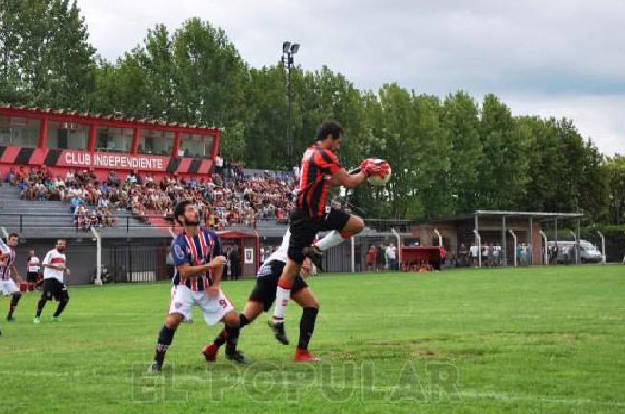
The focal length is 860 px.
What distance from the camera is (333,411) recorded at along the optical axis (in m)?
7.61

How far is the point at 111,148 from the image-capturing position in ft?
195

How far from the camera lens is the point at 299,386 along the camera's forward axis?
359 inches

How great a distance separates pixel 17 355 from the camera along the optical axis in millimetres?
13166

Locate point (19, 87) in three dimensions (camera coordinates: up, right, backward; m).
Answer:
(10.89, -26.62, -77.29)

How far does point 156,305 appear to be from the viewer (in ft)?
87.9

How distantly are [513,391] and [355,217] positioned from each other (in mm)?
3511

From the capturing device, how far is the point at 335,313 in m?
20.7

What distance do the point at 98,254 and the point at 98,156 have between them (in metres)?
15.0

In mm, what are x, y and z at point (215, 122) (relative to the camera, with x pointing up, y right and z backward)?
(7809, -8950, -78754)

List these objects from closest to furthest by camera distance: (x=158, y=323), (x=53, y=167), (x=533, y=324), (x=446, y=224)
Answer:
(x=533, y=324) < (x=158, y=323) < (x=53, y=167) < (x=446, y=224)

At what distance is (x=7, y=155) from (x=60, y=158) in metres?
3.75

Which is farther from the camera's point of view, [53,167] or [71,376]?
[53,167]

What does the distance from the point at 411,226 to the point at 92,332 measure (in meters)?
53.6

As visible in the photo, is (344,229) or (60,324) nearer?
(344,229)

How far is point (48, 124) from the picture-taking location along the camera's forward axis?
55.7 metres

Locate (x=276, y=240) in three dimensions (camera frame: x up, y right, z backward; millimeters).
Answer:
(-2160, -2345, -55435)

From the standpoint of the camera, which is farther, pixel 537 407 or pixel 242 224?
pixel 242 224

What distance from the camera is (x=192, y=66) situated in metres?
78.6

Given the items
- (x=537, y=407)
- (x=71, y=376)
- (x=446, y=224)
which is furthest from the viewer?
(x=446, y=224)

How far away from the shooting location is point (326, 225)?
11489 mm

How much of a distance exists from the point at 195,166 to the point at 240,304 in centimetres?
3906

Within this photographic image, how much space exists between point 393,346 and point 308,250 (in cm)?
237
